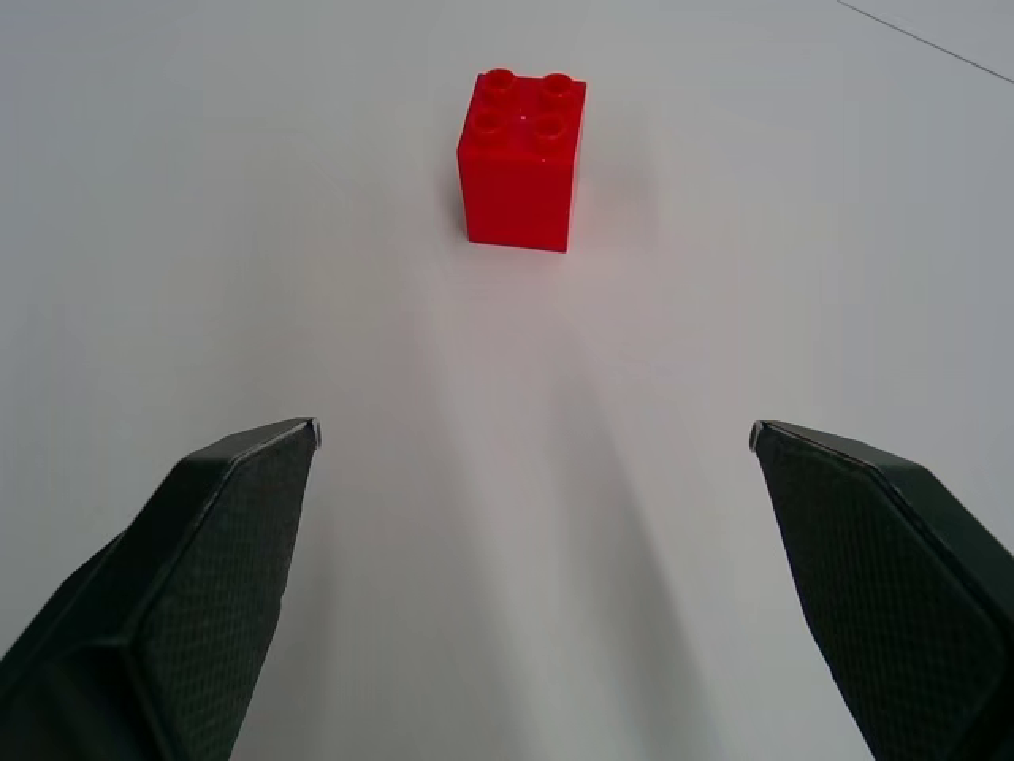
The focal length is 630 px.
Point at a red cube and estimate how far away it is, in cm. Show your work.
Location: (523, 137)
Edges: (506, 245), (527, 77)
Size in pixels = √((527 - 506)² + (245 - 77)²) = 169 px
True size ≈ 4.6 cm
Distance from the camera = focal length · true size / size in pixels = 630 · 4.6 / 169 = 17.1 cm
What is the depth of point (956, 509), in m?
0.066
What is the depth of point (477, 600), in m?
0.137
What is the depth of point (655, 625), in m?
0.133
